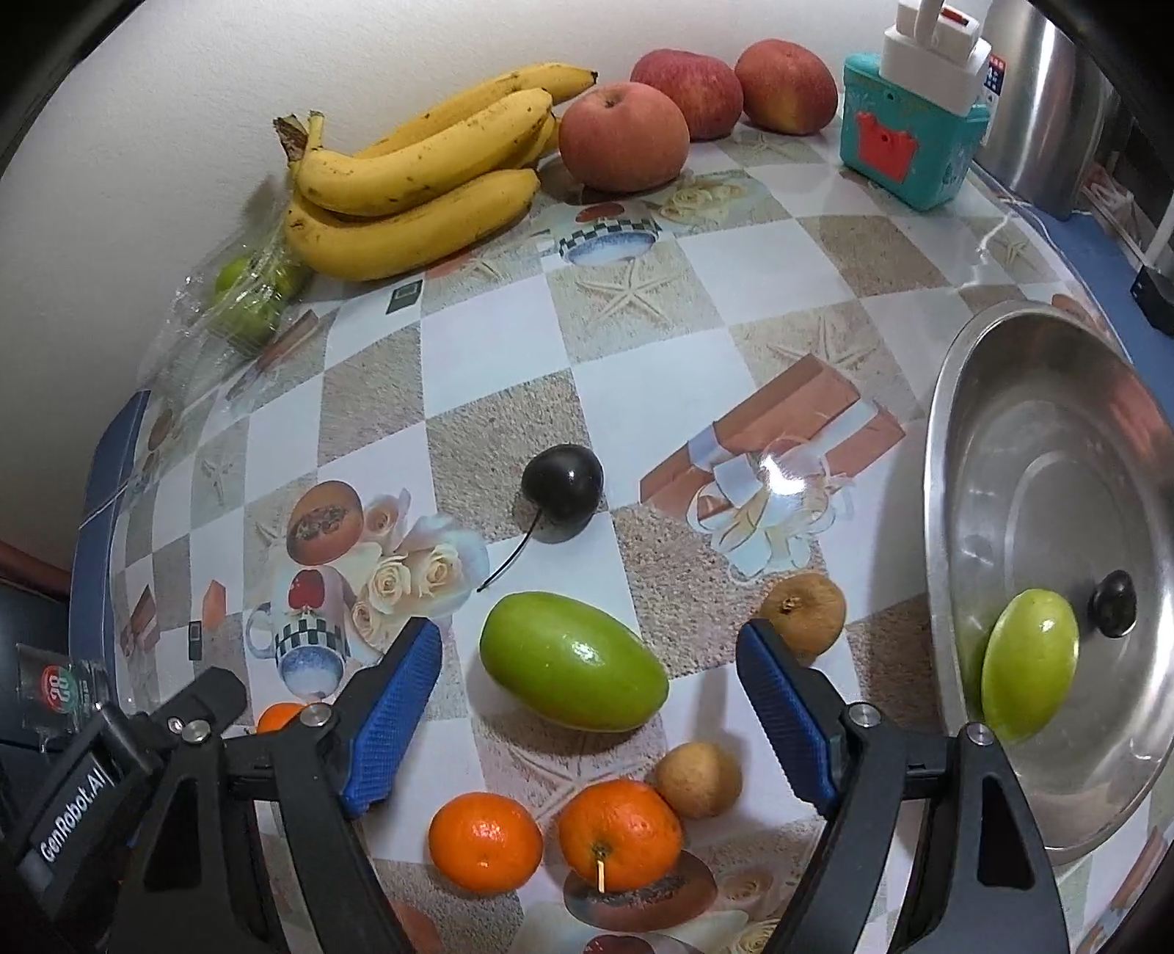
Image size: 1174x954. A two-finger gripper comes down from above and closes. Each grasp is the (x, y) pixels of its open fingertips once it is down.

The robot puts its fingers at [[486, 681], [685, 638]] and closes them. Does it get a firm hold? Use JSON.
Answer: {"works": true}

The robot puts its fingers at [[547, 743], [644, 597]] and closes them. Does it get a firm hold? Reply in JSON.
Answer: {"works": true}

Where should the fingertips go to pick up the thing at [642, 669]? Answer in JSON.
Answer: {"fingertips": [[549, 744], [619, 578]]}

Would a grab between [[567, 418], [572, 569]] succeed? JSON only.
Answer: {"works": true}

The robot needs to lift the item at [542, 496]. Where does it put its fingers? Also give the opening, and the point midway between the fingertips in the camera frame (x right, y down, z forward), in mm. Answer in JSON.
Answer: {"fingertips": [[514, 531], [624, 443]], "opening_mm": 50, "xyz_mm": [-5, -6, 158]}

